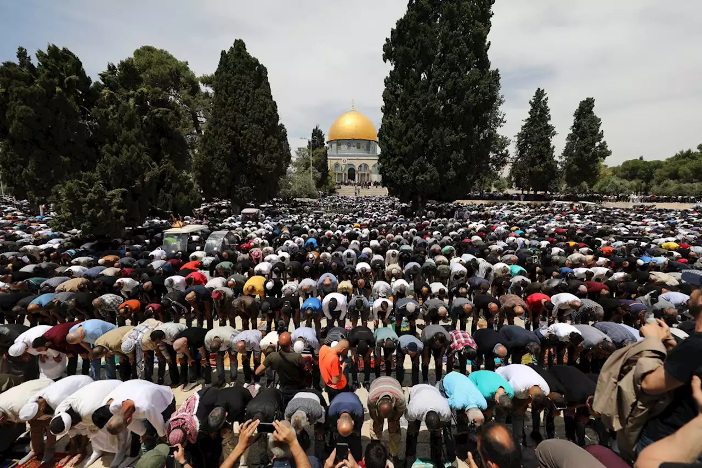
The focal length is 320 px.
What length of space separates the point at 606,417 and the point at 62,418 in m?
5.61

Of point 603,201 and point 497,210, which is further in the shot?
point 603,201

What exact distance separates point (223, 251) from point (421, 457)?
32.0 ft

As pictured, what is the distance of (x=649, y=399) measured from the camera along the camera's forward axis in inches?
99.3

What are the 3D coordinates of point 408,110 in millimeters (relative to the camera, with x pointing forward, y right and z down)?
(24516, 4375, -9331)

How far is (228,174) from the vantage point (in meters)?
26.7

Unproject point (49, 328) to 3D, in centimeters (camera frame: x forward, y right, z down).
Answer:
(559, -521, 164)

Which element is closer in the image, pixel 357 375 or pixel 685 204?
pixel 357 375

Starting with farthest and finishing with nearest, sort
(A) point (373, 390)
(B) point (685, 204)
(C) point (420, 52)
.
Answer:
(B) point (685, 204) > (C) point (420, 52) > (A) point (373, 390)

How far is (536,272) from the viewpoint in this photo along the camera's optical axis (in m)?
9.88

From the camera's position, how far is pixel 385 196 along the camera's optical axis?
55344mm

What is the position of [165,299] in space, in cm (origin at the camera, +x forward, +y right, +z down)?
(748, -429, 152)

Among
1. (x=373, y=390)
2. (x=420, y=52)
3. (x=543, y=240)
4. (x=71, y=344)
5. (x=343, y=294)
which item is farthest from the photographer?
(x=420, y=52)

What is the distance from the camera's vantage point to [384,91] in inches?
1061

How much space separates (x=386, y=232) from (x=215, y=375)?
10391 mm

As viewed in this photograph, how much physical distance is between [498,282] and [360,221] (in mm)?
11262

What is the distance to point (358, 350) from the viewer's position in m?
5.15

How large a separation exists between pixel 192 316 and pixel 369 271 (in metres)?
4.86

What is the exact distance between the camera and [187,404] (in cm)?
379

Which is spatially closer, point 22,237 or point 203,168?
point 22,237

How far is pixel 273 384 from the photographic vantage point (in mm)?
5469

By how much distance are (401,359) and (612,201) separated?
167 ft

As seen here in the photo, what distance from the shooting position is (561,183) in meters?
48.4
